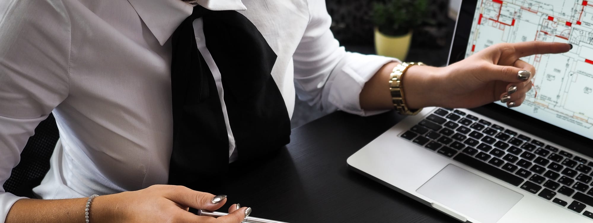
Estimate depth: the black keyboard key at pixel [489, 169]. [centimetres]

Somewhere near 88.6cm.

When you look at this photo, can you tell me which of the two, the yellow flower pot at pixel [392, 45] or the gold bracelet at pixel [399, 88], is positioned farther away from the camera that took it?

The yellow flower pot sits farther back.

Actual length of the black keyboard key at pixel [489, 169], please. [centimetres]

Somewhere around 8.6cm.

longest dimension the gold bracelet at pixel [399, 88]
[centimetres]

I'd guess 6.8cm.

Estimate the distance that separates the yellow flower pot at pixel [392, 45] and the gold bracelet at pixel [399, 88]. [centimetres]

Just about 121.8cm.

